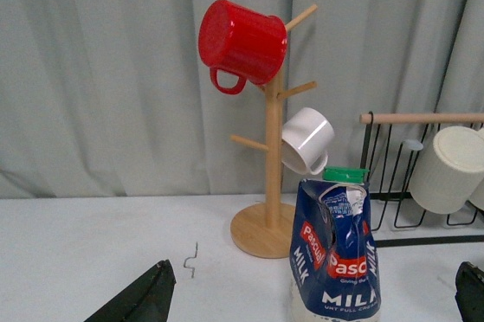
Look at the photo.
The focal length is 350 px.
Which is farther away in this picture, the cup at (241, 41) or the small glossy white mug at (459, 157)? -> small glossy white mug
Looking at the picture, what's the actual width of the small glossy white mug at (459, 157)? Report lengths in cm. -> 7.6
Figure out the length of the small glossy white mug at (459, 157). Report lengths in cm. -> 11.5
